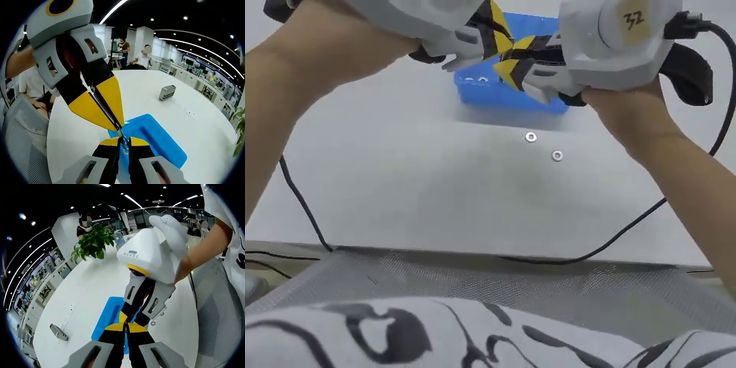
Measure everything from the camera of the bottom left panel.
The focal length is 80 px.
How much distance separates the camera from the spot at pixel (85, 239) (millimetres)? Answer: 487
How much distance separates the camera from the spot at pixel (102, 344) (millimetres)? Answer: 48
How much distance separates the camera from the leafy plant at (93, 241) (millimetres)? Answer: 472
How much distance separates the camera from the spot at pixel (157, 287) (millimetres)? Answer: 121
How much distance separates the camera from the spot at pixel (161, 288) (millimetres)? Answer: 116
